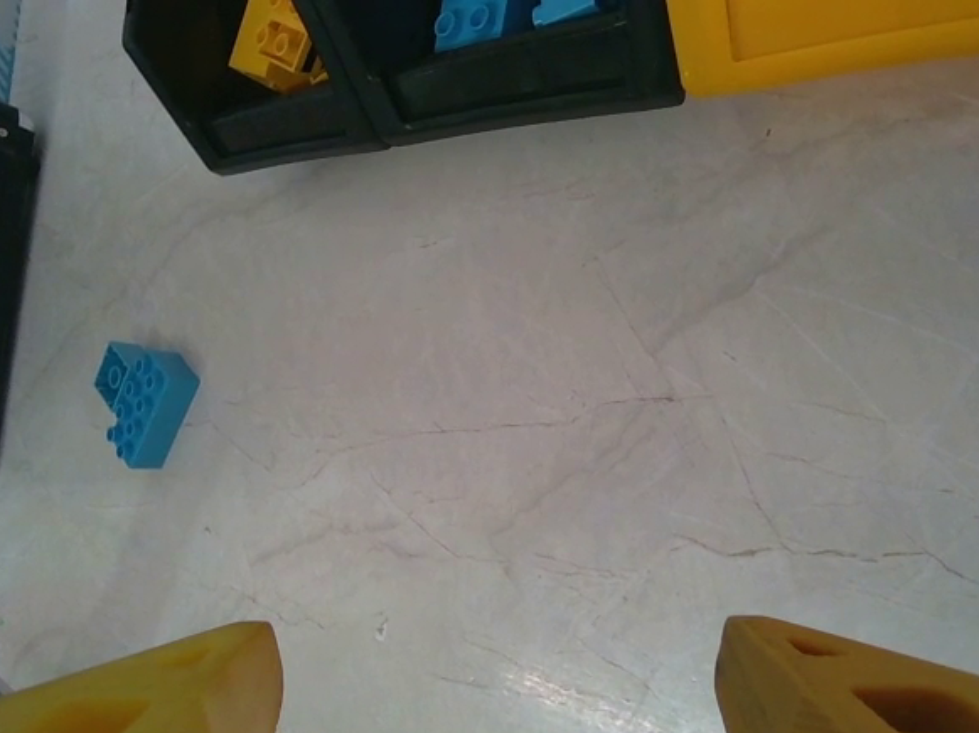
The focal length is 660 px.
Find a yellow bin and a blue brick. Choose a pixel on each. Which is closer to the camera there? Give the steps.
Yellow bin: pixel (735, 42), depth ≈ 17.5 cm
Blue brick: pixel (159, 388), depth ≈ 36.5 cm
Compare the depths: 17.5 < 36.5
Answer: yellow bin
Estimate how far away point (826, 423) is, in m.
0.19
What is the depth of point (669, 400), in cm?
21.9
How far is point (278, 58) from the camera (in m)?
0.28
